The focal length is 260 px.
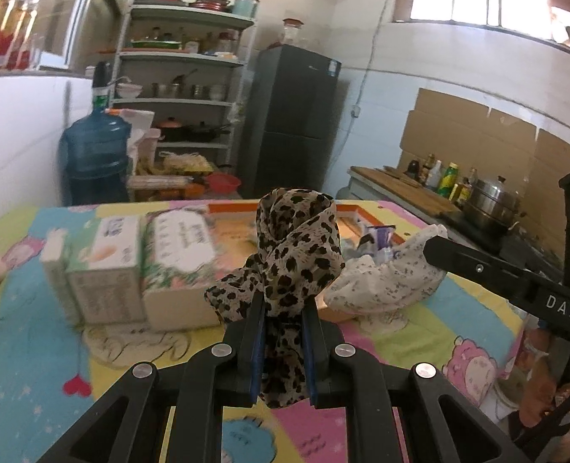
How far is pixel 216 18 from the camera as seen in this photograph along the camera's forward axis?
1.485m

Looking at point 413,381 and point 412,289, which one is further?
point 412,289

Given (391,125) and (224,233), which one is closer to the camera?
(224,233)

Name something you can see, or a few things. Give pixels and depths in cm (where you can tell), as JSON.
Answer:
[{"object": "dark fridge", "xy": [291, 121], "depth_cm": 195.8}, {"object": "blue water jug", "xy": [94, 160]}]

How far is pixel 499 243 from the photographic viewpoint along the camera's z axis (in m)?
0.814

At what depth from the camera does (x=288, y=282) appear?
0.347 feet

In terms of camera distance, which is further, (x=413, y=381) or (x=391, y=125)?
(x=391, y=125)

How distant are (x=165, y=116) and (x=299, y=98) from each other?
3.677 feet

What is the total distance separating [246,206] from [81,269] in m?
0.277

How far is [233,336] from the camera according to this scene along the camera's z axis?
91mm

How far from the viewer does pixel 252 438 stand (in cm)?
14.1

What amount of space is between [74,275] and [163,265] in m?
0.081

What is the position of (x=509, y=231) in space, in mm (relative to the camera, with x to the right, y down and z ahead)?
(1090, -1, 910)

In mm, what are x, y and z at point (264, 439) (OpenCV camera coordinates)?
(-15, 149, 142)

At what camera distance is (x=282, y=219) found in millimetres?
125

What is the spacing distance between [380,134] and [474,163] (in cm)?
82.3

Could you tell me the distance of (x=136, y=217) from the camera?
235 millimetres

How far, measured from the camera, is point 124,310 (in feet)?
0.629
